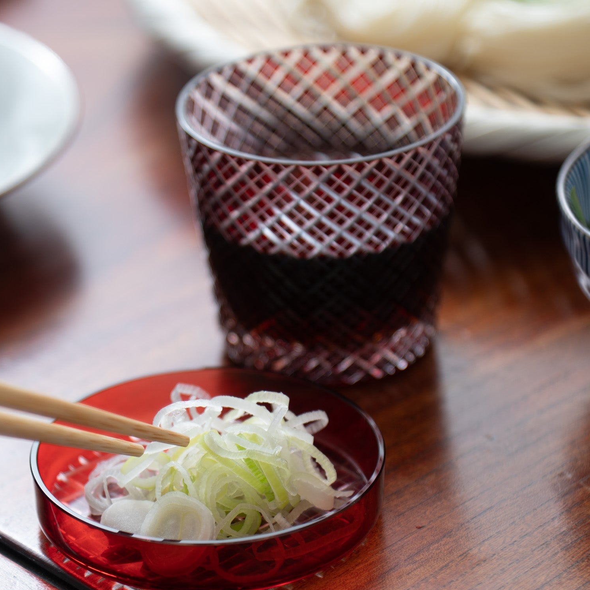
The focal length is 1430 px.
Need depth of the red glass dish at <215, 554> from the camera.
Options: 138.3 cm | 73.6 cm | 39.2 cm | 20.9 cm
39.2 cm
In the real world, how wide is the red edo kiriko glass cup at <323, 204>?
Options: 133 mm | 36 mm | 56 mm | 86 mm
86 mm
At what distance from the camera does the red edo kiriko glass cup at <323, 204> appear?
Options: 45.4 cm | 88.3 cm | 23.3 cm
45.4 cm
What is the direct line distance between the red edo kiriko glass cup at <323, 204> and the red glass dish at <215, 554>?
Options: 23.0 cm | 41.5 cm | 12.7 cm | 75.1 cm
12.7 cm
